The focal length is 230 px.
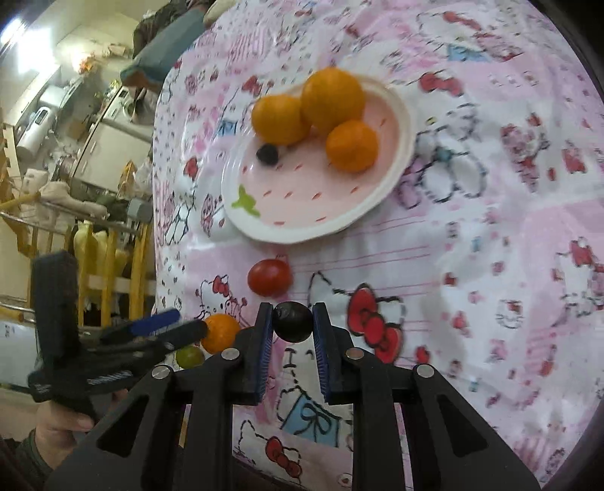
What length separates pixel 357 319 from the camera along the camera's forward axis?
0.507ft

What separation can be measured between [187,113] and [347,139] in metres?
0.377

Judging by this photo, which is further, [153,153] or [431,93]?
[153,153]

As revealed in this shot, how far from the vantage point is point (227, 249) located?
242 millimetres

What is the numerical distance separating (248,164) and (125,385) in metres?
0.241

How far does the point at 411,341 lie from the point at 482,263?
66 mm

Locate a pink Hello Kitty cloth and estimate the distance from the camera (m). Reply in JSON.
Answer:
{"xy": [491, 226], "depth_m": 0.104}

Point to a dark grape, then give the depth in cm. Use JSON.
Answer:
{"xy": [267, 153], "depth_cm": 22.8}

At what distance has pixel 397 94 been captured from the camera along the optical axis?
148mm

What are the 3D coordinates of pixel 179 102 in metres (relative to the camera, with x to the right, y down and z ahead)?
(-0.238, -0.315, 0.376)

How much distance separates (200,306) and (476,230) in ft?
0.877

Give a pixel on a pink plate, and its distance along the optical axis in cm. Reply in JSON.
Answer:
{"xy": [302, 211], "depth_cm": 20.2}

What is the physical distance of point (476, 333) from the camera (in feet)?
0.313

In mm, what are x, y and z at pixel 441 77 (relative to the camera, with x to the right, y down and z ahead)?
(132, -155, 131)

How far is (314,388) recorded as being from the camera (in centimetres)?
15.3

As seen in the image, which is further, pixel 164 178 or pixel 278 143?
pixel 164 178

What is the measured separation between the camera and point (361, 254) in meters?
0.162

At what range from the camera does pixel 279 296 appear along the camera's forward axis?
202mm

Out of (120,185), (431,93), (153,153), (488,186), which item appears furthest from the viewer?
(120,185)

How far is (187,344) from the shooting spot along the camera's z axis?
157mm
